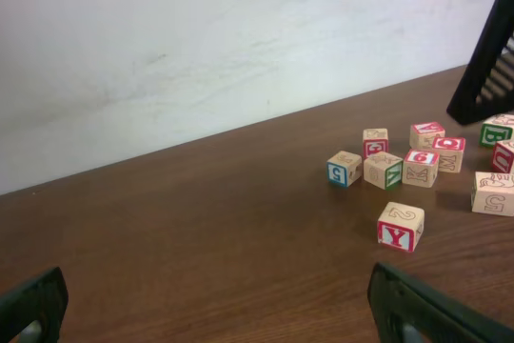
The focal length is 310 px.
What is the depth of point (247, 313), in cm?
27.2
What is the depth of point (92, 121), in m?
0.607
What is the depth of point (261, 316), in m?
0.266
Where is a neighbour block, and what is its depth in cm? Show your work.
Pixel: (497, 191)
Edges: (494, 213), (498, 173)
Size in the image = √((498 - 494)² + (213 - 173)²) = 40 px
Physical size ≈ 3.9 cm
Depth = focal length × physical size / size in the image = 310 × 3.9 / 40 = 30.2 cm
